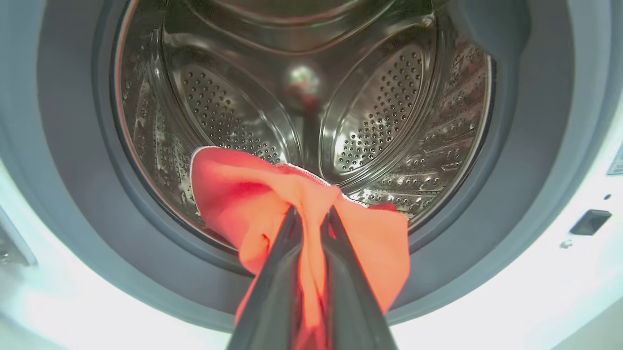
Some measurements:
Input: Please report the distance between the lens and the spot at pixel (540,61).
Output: 11.2 centimeters
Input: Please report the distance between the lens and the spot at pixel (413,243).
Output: 22.2 centimeters
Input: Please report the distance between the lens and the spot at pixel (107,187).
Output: 17.4 centimeters
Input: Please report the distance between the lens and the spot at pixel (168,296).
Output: 18.5 centimeters
